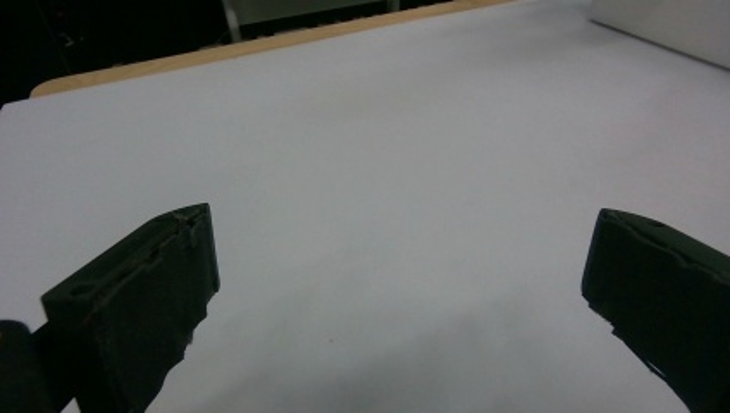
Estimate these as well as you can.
(1) The spot at (412, 370) is how far from the camera? Tell me briefly.
Solution: The z-distance from the camera to the spot at (412, 370) is 150 mm.
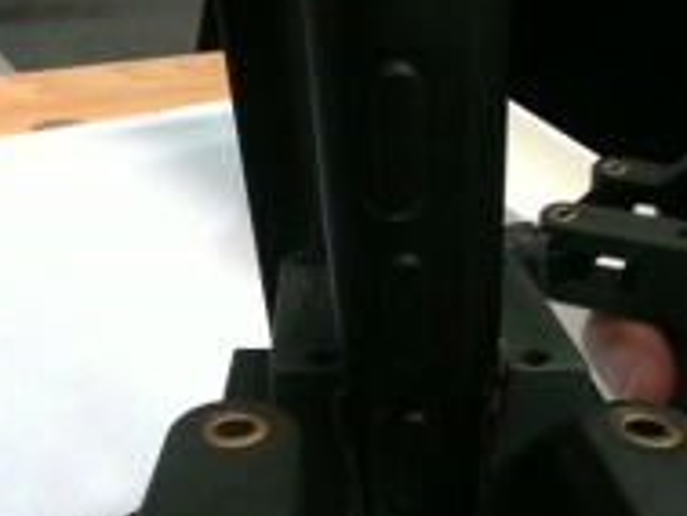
(2) The spot at (38, 267) is how far from the camera? Tell me briefly.
Solution: The z-distance from the camera to the spot at (38, 267) is 349 mm.
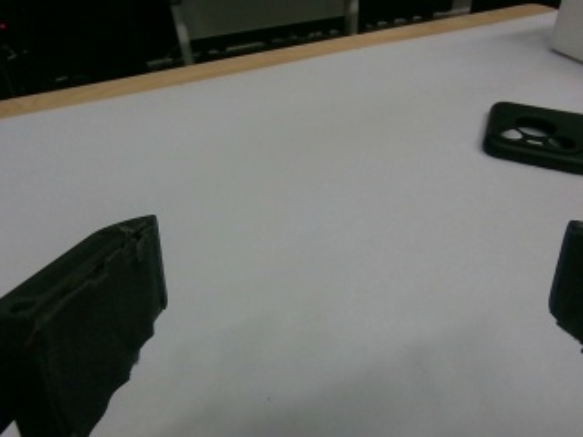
(3) The spot at (388, 248) is how far from the camera? Tell me briefly.
Solution: The z-distance from the camera to the spot at (388, 248) is 219 mm.
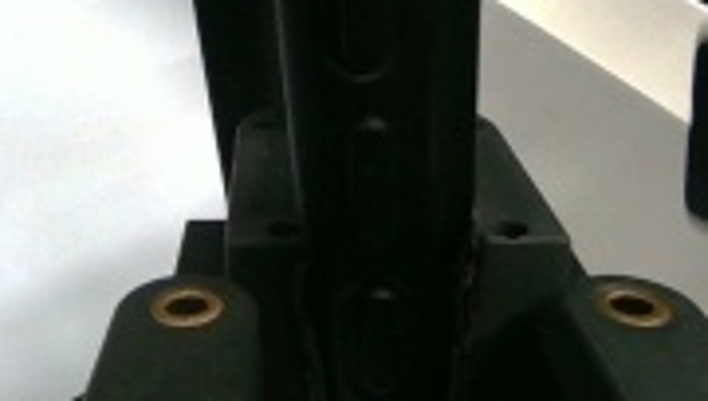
(4) The spot at (375, 359) is how far from the camera? Tell me briefly.
Solution: The z-distance from the camera to the spot at (375, 359) is 83 mm.
